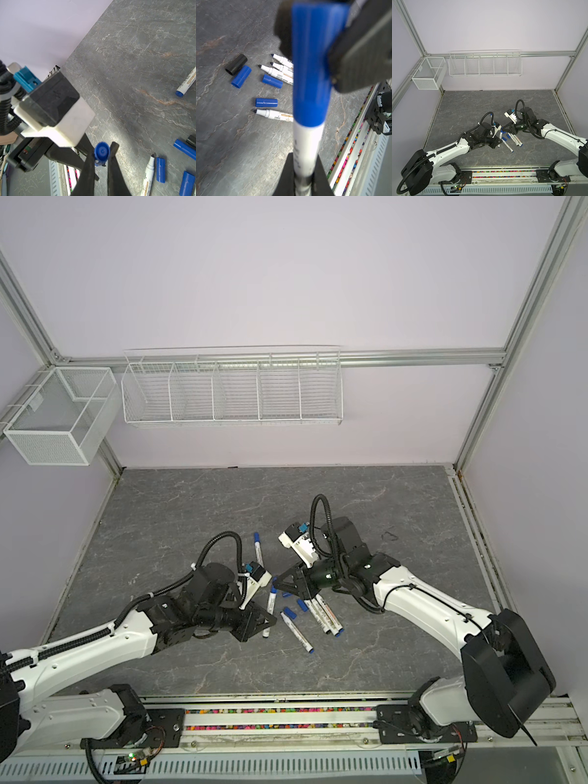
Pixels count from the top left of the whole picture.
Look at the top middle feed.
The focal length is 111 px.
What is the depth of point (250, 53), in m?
0.19
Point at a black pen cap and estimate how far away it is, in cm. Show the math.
Location: (236, 64)
Endpoints: (228, 73), (245, 56)
Span in pixels = sqrt((245 - 228)**2 + (73 - 56)**2) = 24 px
True span ~ 3.5 cm
Depth = focal length * true span / span in pixels = 111 * 3.5 / 24 = 16.2 cm
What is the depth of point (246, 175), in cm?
15.5
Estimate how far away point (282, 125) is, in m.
0.19
